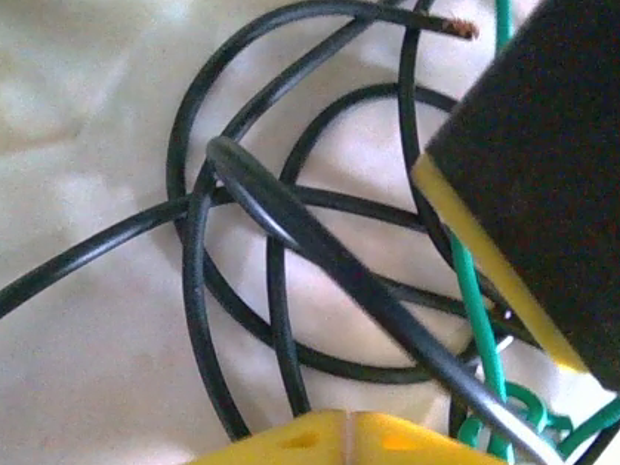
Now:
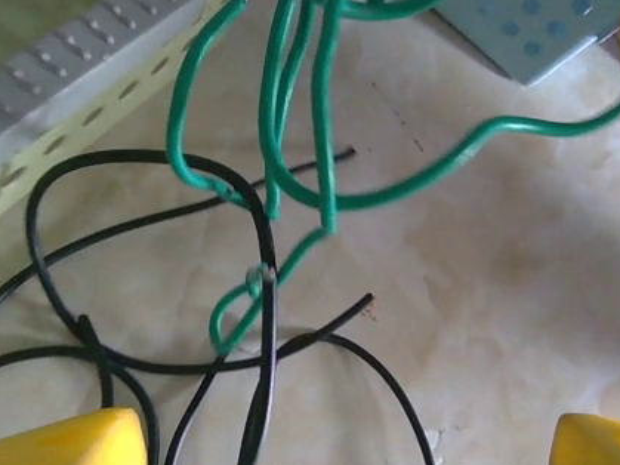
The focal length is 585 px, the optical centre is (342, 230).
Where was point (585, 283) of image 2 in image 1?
out of view
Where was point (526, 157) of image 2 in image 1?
out of view
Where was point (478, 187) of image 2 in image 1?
out of view
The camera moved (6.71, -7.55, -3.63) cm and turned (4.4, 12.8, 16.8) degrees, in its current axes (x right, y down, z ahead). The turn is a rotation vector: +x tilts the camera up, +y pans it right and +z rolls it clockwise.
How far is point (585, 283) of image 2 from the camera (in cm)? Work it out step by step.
Same point in image 1: out of view, so can't triangulate
Depth ≈ 26.5 cm
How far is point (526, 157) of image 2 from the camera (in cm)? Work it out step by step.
Same point in image 1: out of view, so can't triangulate
Depth ≈ 28.0 cm
